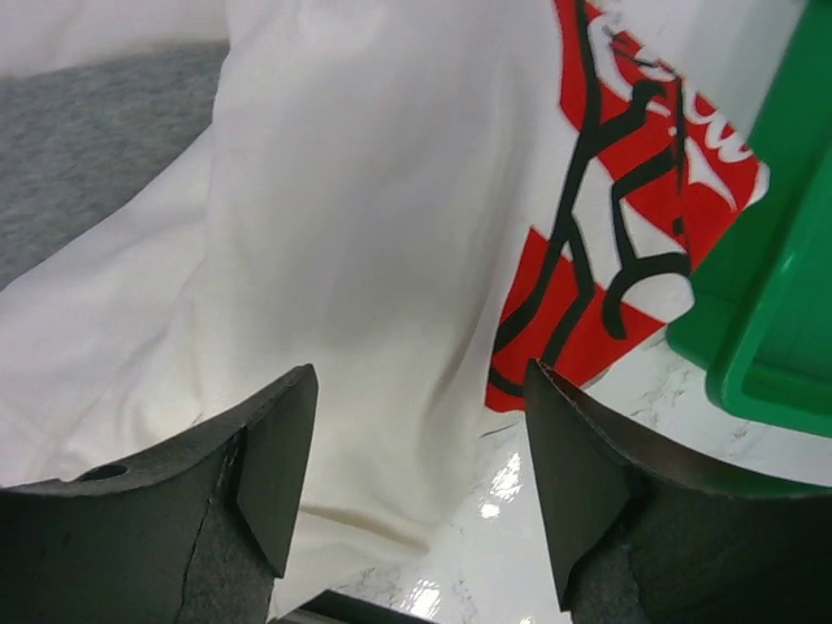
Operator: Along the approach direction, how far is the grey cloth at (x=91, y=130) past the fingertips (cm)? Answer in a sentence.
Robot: In the gripper's forward direction, the gap from the tips to the grey cloth at (x=91, y=130) measures 9.6 centimeters.
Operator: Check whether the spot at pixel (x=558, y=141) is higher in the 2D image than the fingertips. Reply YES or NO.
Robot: YES.
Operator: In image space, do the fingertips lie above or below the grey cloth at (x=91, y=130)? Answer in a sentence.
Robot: In the image, the fingertips are below the grey cloth at (x=91, y=130).
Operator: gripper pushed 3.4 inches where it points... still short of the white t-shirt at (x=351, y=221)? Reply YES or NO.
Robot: NO.
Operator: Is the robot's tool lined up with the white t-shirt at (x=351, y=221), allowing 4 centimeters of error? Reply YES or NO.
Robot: YES.
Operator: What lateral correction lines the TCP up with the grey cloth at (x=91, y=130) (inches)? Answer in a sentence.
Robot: Measured sideways from the fingers, the position of the grey cloth at (x=91, y=130) is 4.9 inches to the left.
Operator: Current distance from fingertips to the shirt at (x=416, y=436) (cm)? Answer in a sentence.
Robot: Measured from the fingertips, the shirt at (x=416, y=436) is 4.7 centimeters away.
